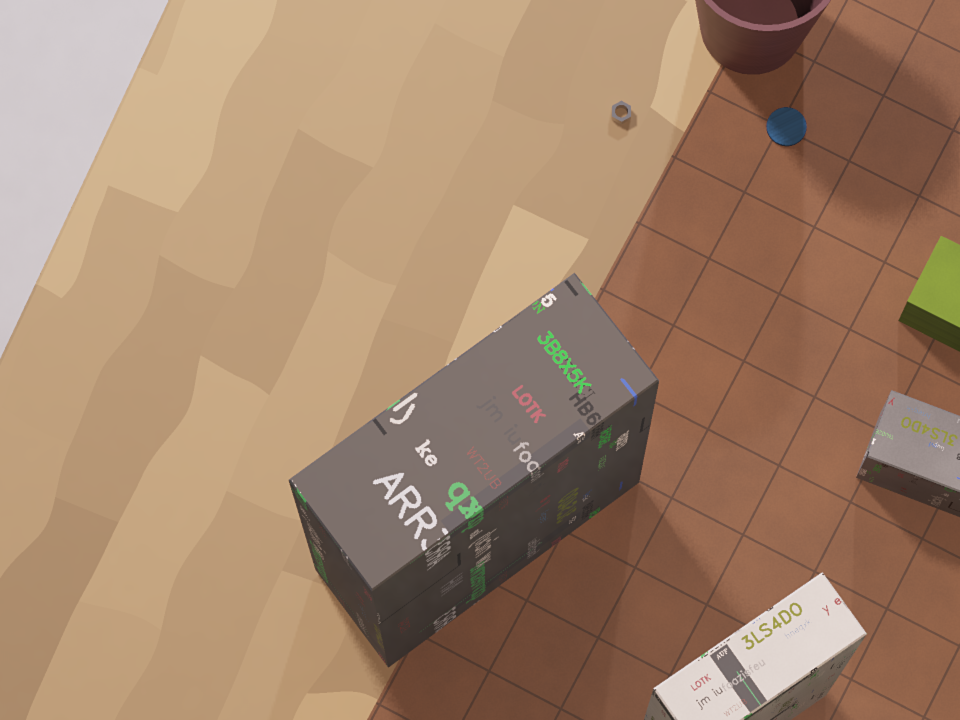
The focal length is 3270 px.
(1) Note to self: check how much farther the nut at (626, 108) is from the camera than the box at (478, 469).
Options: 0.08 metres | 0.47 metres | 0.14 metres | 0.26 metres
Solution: 0.26 metres
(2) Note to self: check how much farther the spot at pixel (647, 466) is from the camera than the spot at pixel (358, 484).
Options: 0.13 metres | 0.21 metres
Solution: 0.21 metres
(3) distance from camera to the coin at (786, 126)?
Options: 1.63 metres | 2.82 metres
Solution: 1.63 metres
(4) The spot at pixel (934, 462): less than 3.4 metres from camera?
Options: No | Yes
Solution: Yes
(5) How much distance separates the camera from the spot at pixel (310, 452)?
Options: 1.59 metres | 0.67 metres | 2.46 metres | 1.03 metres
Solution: 1.59 metres
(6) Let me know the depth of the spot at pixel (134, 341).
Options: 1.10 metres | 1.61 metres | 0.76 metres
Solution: 1.61 metres
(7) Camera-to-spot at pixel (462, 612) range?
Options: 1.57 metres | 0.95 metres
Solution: 1.57 metres
